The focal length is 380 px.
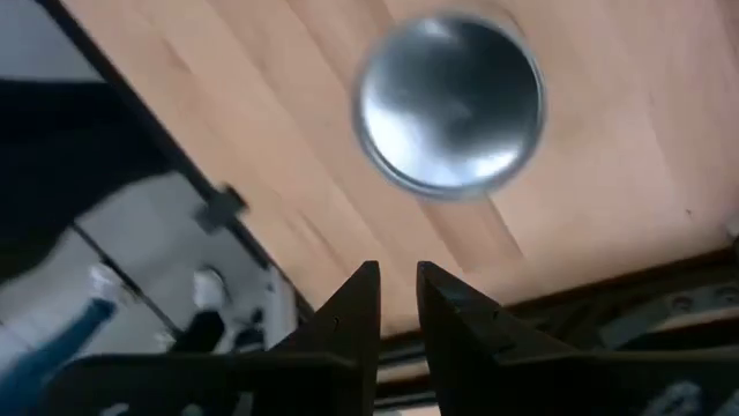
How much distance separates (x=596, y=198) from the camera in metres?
0.219

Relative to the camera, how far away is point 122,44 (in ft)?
0.890

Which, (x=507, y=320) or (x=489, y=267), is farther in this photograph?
(x=489, y=267)

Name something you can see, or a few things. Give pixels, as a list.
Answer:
- silvery-topped can (450, 105)

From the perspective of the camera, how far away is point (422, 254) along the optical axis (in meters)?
0.278

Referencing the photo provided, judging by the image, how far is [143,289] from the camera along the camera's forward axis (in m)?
1.417

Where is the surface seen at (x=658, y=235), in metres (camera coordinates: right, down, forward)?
(0.171, 0.014, 0.217)

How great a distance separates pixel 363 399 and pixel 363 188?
21.0cm

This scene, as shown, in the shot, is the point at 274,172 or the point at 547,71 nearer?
the point at 547,71

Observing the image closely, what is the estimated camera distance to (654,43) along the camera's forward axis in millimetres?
176

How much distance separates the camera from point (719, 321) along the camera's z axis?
22.4 cm

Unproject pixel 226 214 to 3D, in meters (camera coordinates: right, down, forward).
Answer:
(-0.116, 0.003, 0.311)

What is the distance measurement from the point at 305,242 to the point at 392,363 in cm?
13.3

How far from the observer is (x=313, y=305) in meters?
0.345

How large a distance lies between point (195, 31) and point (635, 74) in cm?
26.1

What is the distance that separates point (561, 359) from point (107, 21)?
0.341 metres

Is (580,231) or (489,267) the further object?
(489,267)

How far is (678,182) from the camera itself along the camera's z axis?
0.201 meters
